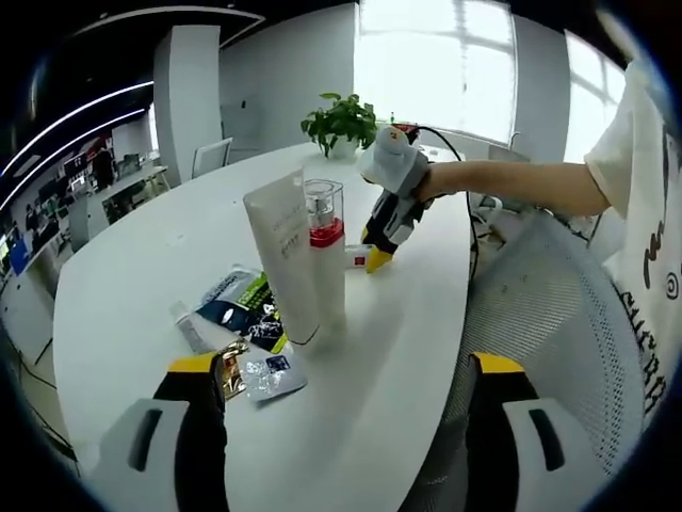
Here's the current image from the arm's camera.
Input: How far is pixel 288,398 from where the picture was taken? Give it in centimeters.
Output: 18.8 cm
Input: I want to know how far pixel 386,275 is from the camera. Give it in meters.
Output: 0.341 m
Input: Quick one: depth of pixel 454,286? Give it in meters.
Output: 0.319 m
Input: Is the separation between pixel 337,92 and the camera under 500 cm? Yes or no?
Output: yes
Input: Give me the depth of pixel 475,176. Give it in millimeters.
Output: 244 mm
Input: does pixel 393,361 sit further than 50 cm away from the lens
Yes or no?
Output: no
